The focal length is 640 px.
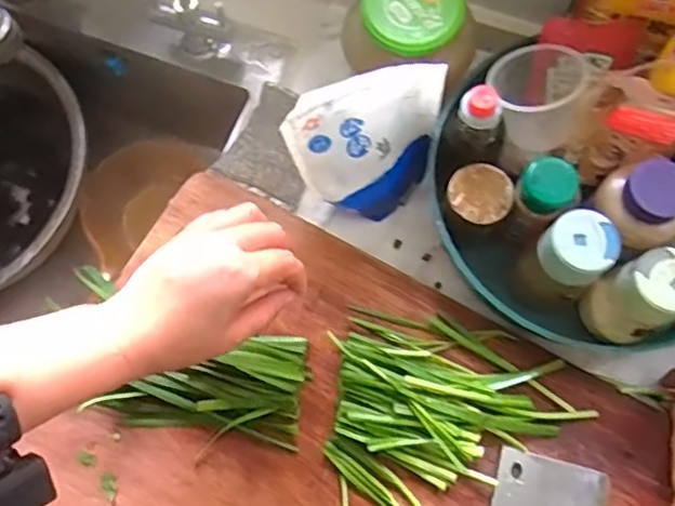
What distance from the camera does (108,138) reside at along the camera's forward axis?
833mm

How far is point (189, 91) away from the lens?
826mm

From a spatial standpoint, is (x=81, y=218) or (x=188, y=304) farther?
(x=81, y=218)

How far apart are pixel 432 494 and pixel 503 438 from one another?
0.242 ft

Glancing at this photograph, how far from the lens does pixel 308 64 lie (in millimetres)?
685

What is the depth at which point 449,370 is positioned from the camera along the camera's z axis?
0.530 m

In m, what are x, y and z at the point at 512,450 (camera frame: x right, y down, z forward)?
(0.143, 0.161, 0.522)

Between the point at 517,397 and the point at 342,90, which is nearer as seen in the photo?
the point at 342,90

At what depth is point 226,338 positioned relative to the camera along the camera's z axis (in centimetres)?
42.3

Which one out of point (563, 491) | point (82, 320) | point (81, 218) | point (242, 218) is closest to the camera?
point (82, 320)

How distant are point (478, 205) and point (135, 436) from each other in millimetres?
342

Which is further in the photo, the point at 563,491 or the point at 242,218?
the point at 563,491

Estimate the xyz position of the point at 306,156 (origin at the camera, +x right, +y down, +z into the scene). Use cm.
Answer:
(-2.5, -7.9, 51.9)

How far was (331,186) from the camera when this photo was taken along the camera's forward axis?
1.841 ft

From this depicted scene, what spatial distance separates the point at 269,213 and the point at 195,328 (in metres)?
0.194

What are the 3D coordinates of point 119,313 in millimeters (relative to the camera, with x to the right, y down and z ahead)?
(-138, 38, 405)

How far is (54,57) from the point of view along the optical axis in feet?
2.468

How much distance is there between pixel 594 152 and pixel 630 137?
0.053m

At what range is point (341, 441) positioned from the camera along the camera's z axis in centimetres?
51.9

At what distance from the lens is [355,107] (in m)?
0.501

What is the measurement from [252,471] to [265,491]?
1.9 cm

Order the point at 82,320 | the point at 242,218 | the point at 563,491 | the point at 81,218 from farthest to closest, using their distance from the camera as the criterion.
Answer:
the point at 81,218
the point at 563,491
the point at 242,218
the point at 82,320

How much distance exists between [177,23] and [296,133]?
9.71 inches
